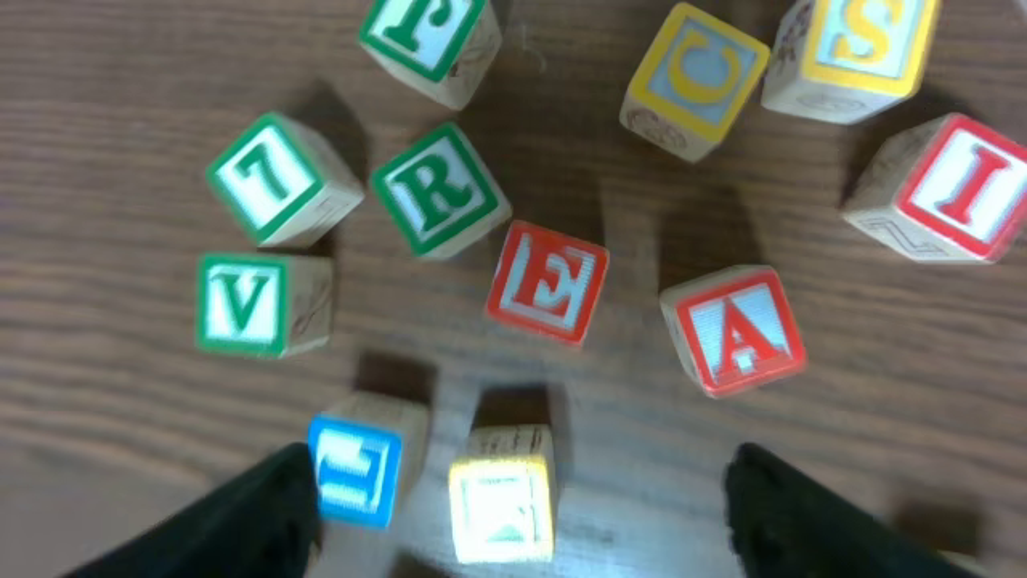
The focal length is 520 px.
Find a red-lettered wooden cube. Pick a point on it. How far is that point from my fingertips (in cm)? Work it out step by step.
Where the fingertips would meet: pixel (511, 474), depth ≈ 9.5 cm
Red-lettered wooden cube: pixel (551, 273), depth ≈ 15.0 cm
Ahead = object depth - fingertip depth = 15.0 - 9.5 = 5.5 cm
Right of the fingertips ≈ 1.1 cm
Down from the fingertips ≈ -3.8 cm
Distance = √(ahead² + right² + down²) = √(5.5² + 1.1² + (-3.8)²) = 6.8 cm
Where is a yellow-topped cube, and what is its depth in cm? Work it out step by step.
Position in the image: (501, 474)
Edge pixels: (450, 495), (554, 493)
Apparent span = √((554 - 450)² + (495 - 493)²) = 104 px
True span ≈ 3.1 cm
Depth = focal length · true span / apparent span = 520 · 3.1 / 104 = 15.5 cm
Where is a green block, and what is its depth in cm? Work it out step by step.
Position in the image: (437, 187)
Edge pixels: (397, 223), (483, 167)
Apparent span = √((483 - 397)² + (223 - 167)²) = 103 px
True span ≈ 3.0 cm
Depth = focal length · true span / apparent span = 520 · 3.0 / 103 = 15.1 cm
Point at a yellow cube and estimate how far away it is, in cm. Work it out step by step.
Position in the image: (703, 63)
Edge pixels: (645, 58), (739, 111)
Apparent span = √((739 - 645)² + (111 - 58)²) = 108 px
True span ≈ 3.0 cm
Depth = focal length · true span / apparent span = 520 · 3.0 / 108 = 14.4 cm
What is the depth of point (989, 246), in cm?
13.7
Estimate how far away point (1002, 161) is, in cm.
13.5
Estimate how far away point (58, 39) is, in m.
0.20
